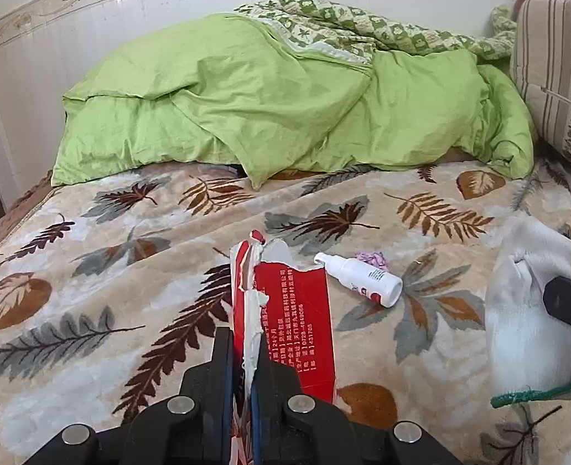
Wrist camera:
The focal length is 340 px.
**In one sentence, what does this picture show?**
A black gripper is at a torn red and white packet above a bed with a leaf-print cover, with a small white bottle lying nearby and green bedding behind.

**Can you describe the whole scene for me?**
A bed is covered with a beige sheet printed with brown, grey and dark red leaves, and bright green bedding is heaped at the back against a pale wall. In the foreground, black gripper fingers are at a torn red packet with light printed text, and a white bottle lies on its side just beyond it. Part of a white gloved hand or fabric-covered object with a green edge shows at the right.

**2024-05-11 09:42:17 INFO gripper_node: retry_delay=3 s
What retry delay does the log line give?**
The retry delay is 3 s.

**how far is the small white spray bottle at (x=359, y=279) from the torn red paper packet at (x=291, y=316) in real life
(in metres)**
Estimated: 0.19 meters.

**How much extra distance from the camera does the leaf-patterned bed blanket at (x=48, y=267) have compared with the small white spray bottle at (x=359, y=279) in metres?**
0.06 meters more distance.

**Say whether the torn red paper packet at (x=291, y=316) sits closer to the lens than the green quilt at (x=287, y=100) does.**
Yep

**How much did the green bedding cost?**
I can't tell its price from the photo.

